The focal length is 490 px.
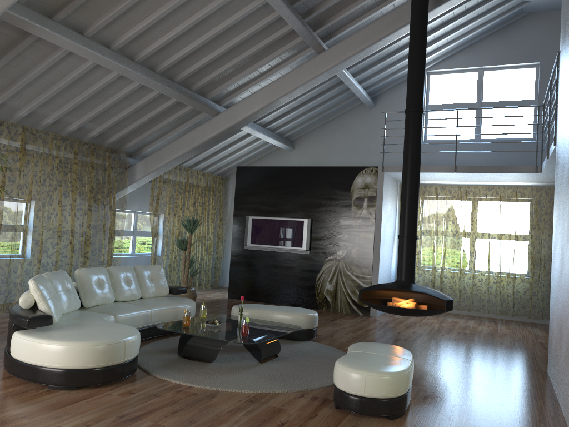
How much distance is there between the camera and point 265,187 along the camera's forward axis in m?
9.48

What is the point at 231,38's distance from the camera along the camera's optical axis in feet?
22.3

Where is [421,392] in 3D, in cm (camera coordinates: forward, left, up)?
(433, -120, -157)

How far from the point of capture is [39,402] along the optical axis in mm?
3504

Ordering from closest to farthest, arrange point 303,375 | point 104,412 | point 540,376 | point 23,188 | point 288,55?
point 104,412 → point 303,375 → point 540,376 → point 288,55 → point 23,188

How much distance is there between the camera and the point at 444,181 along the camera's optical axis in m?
9.26

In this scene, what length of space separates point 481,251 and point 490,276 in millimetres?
718

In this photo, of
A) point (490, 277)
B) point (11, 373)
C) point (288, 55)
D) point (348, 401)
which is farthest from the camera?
point (490, 277)

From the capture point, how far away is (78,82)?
6.49m

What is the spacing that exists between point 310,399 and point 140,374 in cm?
153

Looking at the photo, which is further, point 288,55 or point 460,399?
point 288,55

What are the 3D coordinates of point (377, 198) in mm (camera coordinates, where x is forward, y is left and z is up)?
(8578, -1620, 266)

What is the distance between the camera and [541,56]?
9208 millimetres

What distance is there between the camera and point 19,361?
12.9 feet

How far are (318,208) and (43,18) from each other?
5.37 meters

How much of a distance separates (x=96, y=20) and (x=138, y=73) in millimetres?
917

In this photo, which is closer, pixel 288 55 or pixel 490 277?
pixel 288 55

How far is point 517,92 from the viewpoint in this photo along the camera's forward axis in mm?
9446

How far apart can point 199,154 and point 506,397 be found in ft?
24.0

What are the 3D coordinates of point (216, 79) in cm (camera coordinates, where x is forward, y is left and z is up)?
(763, 105, 208)

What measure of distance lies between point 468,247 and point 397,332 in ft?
26.2

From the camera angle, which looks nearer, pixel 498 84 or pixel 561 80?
pixel 561 80

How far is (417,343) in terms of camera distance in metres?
6.45
